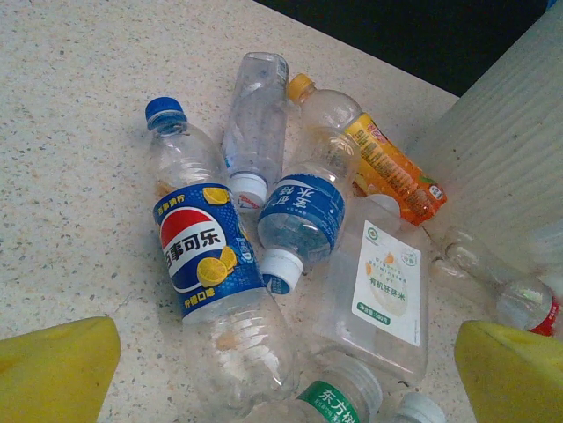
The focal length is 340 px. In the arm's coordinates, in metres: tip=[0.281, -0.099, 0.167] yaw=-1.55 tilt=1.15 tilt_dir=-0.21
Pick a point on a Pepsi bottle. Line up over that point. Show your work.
Pepsi bottle: pixel (206, 251)
Going straight down, the gripper lands at: (170, 399)
Offset right in the image: about -0.005 m (as if seen from straight overhead; perspective puts the point's pixel right of the landing spot)
Offset up in the image: about 0.072 m
Image right, in the arm's axes = (cos(yaw), sin(yaw)) = (cos(-1.55), sin(-1.55)) = (0.021, -1.000)
Image up, in the arm's axes = (-sin(yaw), cos(yaw)) = (1.000, 0.021)
Move = offset right * image right + offset up * image up = -0.005 * (0.021, -1.000) + 0.072 * (1.000, 0.021) = (0.072, 0.007) m
Goal = tip + move = (0.281, -0.099) + (0.072, 0.007) = (0.353, -0.092) m
Distance to move = sqrt(0.072^2 + 0.007^2) = 0.072 m
Lined up before moving (within 0.02 m)? 0.072 >= 0.02, so no
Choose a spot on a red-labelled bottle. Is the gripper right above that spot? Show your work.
Red-labelled bottle: pixel (528, 309)
Going straight down, the gripper lands at: (170, 399)
Offset right in the image: about 0.319 m
Offset up in the image: about 0.092 m
Image right, in the arm's axes = (cos(yaw), sin(yaw)) = (cos(-1.55), sin(-1.55)) = (0.021, -1.000)
Image up, in the arm's axes = (-sin(yaw), cos(yaw)) = (1.000, 0.021)
Move = offset right * image right + offset up * image up = 0.319 * (0.021, -1.000) + 0.092 * (1.000, 0.021) = (0.099, -0.317) m
Goal = tip + move = (0.281, -0.099) + (0.099, -0.317) = (0.380, -0.416) m
Distance to move = sqrt(0.099^2 + (-0.317)^2) = 0.332 m
Lined up (within 0.02 m)? 0.332 >= 0.02, so no
